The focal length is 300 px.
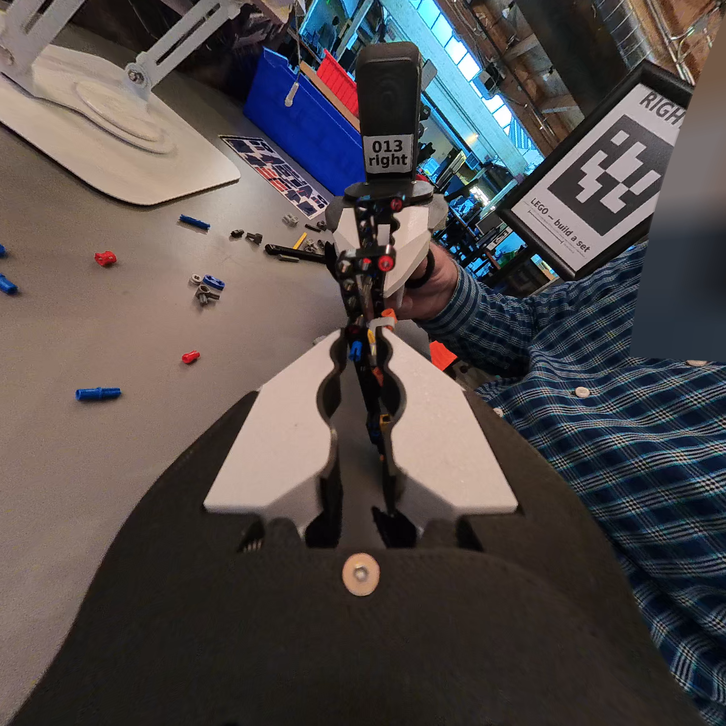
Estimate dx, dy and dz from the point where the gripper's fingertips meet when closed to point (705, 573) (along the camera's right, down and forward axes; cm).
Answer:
(20.3, 14.0, 2.8)

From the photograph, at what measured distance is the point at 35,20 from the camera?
19.7 centimetres

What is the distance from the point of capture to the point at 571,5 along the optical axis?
2859mm

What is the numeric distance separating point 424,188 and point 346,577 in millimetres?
265

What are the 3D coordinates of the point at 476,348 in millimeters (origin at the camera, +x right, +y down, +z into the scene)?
(153, -20, 411)

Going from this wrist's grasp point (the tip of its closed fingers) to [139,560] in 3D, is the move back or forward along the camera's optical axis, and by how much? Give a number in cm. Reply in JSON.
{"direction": "back", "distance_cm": 9.7}

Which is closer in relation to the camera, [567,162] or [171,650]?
[171,650]

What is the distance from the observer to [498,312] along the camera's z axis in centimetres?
39.6

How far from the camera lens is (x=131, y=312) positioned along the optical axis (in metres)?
0.182

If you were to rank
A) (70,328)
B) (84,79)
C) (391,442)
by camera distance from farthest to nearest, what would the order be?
(84,79)
(70,328)
(391,442)

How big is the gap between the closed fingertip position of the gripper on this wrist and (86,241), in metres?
0.186

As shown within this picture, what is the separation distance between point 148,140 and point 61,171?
0.360ft

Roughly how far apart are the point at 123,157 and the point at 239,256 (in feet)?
0.377

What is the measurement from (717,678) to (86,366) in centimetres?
41.6

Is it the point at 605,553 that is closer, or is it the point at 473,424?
the point at 605,553

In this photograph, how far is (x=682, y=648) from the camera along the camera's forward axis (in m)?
0.200

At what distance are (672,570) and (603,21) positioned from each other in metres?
4.536

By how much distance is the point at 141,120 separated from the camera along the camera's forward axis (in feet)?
0.957

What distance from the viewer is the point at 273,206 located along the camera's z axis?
16.13 inches

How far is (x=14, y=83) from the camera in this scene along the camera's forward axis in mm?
221

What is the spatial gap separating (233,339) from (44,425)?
0.113m

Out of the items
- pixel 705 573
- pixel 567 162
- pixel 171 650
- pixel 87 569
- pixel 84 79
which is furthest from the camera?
pixel 567 162

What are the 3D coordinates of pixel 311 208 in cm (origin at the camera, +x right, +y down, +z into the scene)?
(-8.5, -25.4, 50.2)

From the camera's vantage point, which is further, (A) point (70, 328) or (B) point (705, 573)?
(B) point (705, 573)

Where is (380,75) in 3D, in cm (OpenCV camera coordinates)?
(1.2, -19.4, 20.6)

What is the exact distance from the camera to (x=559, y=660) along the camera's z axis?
1.60 inches

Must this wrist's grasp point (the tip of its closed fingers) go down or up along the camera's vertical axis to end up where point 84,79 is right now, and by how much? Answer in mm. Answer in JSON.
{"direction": "up", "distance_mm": 237}
